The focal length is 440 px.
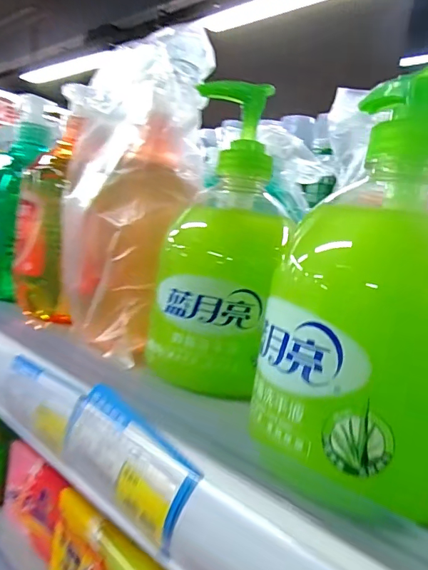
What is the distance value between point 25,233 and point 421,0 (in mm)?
1932

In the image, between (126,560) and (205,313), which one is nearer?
(205,313)

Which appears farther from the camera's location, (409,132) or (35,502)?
(35,502)

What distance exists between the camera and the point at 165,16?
2.02 meters

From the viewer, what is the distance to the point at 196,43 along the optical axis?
10.75 inches

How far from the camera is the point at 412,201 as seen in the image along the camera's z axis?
0.16 m

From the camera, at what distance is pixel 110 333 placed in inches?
10.33

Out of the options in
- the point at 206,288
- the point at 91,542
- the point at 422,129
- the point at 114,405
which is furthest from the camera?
the point at 91,542

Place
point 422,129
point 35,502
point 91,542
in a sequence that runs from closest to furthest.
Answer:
point 422,129
point 91,542
point 35,502

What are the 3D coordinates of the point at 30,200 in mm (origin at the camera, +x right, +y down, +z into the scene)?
(-130, -60, 313)

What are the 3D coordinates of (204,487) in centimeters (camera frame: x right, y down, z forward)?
(-0.3, 7.2, 15.6)

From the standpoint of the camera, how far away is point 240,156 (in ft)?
0.78

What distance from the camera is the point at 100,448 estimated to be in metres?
0.19

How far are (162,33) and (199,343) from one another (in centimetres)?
19.3

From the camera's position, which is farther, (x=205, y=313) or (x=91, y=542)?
(x=91, y=542)

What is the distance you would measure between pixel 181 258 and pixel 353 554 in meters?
0.15

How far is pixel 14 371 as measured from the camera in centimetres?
24.6

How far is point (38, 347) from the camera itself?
26.8cm

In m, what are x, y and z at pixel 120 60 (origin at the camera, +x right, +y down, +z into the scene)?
(-0.058, -0.138, 0.271)

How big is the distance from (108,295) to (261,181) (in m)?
0.11

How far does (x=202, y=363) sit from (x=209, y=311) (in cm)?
2.6

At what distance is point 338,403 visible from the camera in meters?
0.13

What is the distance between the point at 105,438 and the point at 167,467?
0.04 metres
